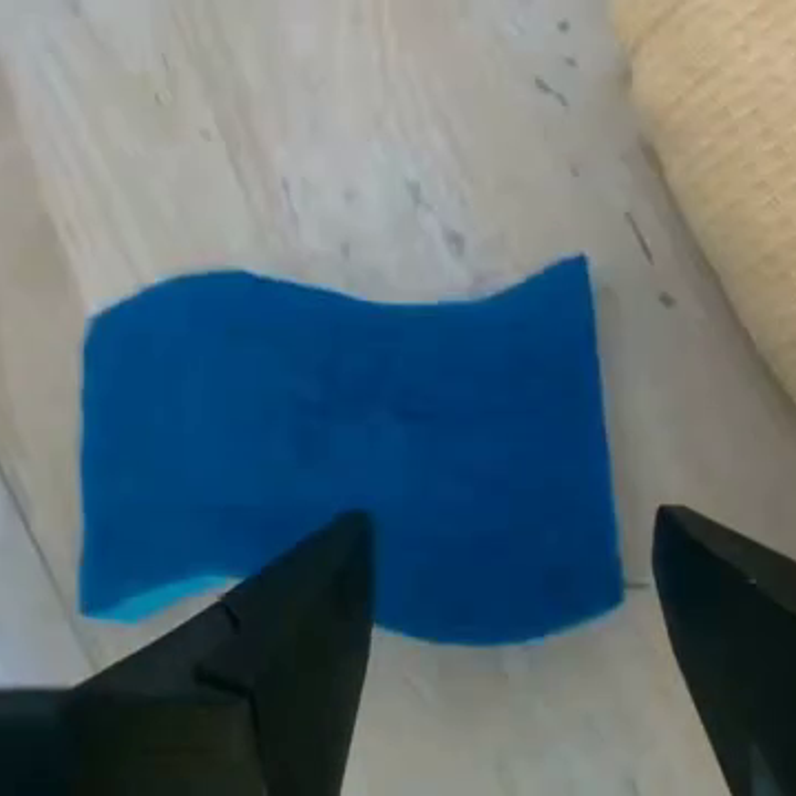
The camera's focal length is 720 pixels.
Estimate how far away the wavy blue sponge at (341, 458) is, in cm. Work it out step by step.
Real size ~ 11.2 cm
Endpoints: (82, 469), (603, 447)
Size in pixels = sqrt((603 - 82)**2 + (469 - 447)**2) = 521 px
Distance = focal length * real size / size in pixels = 720 * 11.2 / 521 = 15.5 cm
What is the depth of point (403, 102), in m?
0.156
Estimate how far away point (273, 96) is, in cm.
16.4
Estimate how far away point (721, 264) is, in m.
0.122
